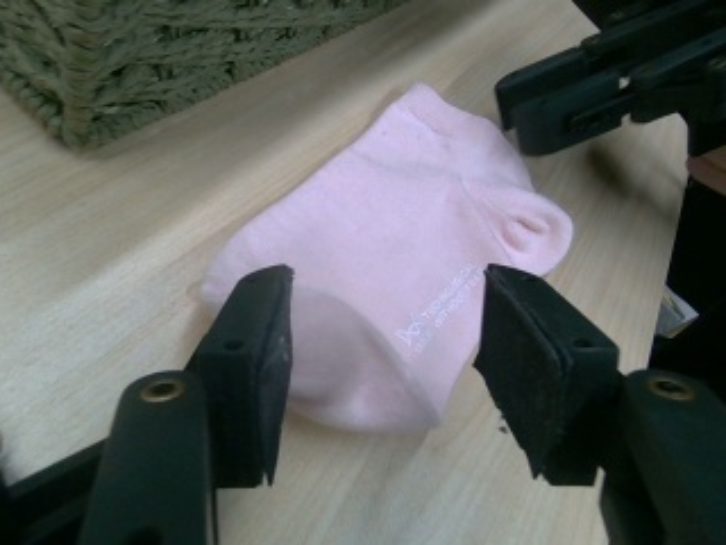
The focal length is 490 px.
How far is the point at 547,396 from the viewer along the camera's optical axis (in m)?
0.074

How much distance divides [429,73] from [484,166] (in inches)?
2.33

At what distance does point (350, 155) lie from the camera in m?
0.180

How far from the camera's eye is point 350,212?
6.58 inches

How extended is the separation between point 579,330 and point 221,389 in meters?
0.054

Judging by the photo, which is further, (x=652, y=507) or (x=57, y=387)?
(x=57, y=387)

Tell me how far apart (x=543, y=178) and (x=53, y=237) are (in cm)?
21.3

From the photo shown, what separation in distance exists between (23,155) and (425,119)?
14.4 centimetres

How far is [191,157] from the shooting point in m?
0.147

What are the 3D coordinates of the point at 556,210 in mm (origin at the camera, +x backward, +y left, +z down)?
(-206, -80, -26)

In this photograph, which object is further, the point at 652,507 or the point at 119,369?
the point at 119,369

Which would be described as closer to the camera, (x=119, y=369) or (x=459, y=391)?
(x=119, y=369)

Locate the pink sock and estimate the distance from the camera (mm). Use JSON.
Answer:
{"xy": [393, 260], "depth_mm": 167}

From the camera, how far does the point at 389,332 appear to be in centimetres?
14.8

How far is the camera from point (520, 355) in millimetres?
83

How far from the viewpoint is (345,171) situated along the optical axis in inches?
6.87

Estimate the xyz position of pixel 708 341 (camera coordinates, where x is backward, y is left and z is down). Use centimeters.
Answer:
(-38.0, -26.0, 5.2)

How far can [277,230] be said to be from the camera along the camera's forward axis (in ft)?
0.489

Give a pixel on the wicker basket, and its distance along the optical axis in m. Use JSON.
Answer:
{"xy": [141, 55], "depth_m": 0.117}
